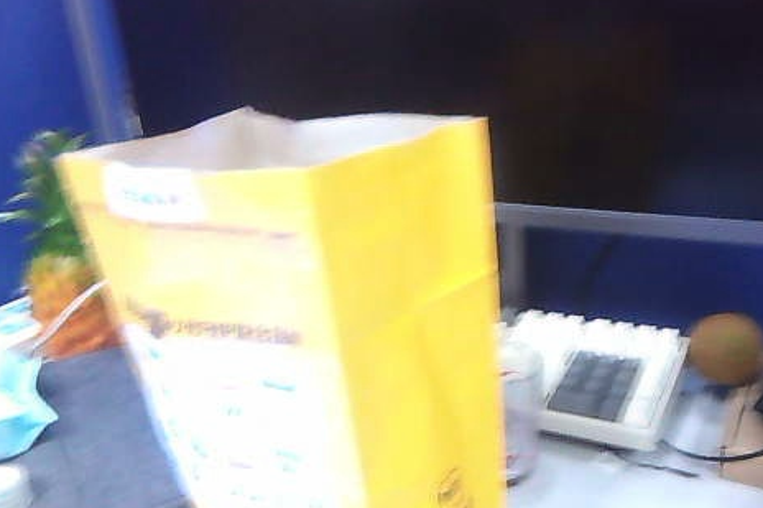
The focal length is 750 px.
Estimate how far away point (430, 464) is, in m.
0.334
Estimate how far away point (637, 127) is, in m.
0.503
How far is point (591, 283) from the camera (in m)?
0.700
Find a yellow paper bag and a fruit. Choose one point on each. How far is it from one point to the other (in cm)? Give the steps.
Yellow paper bag: pixel (301, 270), depth ≈ 26.8 cm
Fruit: pixel (729, 344), depth ≈ 59.0 cm
Gap in the image plane ≈ 28.0 cm
Depth gap = 59.0 - 26.8 = 32.2 cm
Straight-line distance = √(gap in the image plane² + depth gap²) = √(28.0² + 32.2²) = 42.7 cm
